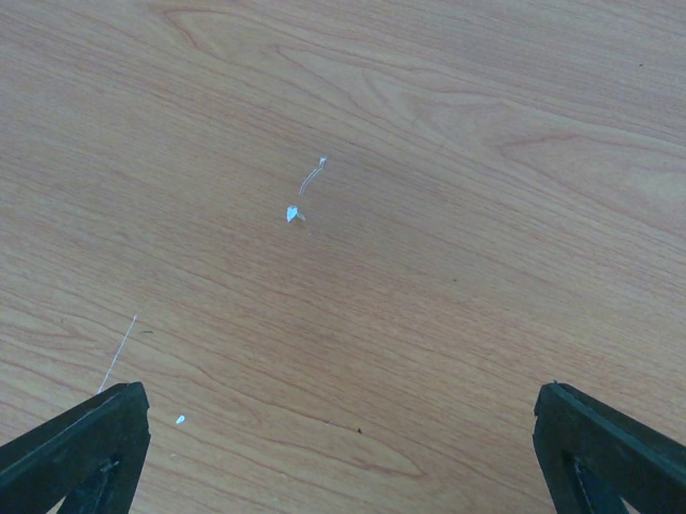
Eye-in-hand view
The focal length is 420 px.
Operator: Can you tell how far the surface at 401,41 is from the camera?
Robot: 24.4 cm
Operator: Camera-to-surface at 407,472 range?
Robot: 18.3 cm
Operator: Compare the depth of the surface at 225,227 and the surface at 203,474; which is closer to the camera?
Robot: the surface at 203,474
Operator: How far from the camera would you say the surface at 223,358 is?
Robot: 19.3 cm
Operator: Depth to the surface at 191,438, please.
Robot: 18.3 cm
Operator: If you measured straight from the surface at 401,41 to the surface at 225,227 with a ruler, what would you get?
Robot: 15.0 cm
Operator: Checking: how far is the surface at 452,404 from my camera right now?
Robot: 19.1 cm
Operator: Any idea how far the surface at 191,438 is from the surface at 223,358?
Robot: 3.7 cm
